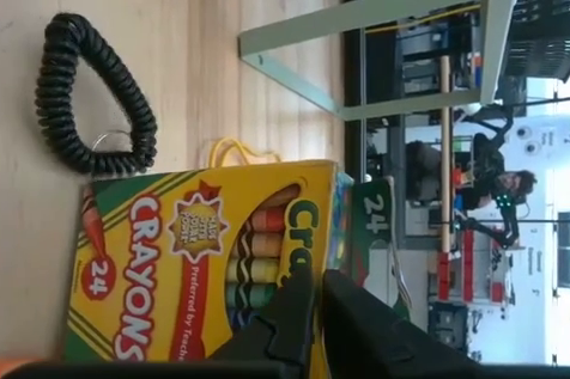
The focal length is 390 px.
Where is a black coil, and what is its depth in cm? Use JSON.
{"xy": [74, 40], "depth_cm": 12.9}
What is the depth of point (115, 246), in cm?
13.1
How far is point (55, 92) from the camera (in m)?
0.127
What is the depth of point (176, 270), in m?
0.122
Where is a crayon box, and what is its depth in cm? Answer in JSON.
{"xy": [196, 234], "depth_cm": 12.2}
